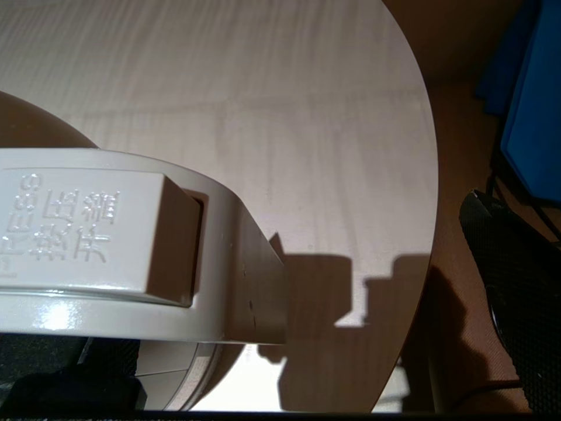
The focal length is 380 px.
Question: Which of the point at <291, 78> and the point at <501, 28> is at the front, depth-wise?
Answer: the point at <291, 78>

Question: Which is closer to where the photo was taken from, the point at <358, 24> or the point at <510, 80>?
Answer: the point at <358, 24>

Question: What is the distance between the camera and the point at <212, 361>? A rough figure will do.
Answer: roughly 21 cm

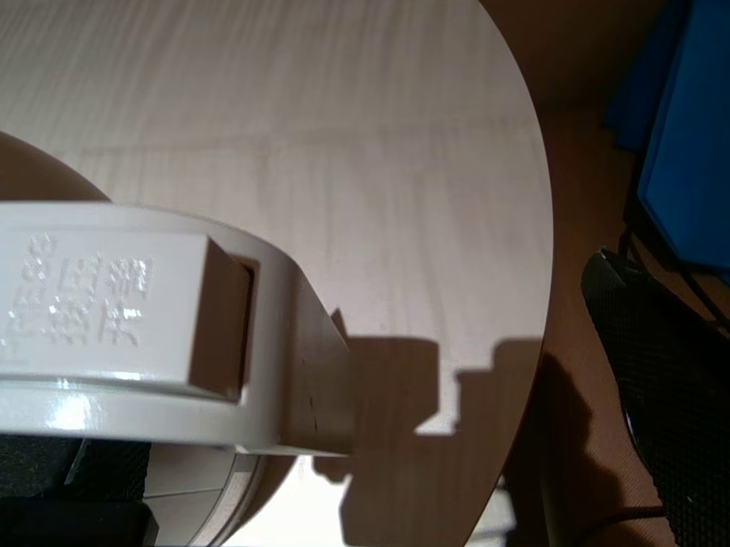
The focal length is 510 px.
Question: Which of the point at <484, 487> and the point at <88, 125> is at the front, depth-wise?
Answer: the point at <484, 487>

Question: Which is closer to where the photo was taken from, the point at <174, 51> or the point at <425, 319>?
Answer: the point at <425, 319>

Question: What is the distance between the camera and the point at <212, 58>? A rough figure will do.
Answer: roughly 30 cm

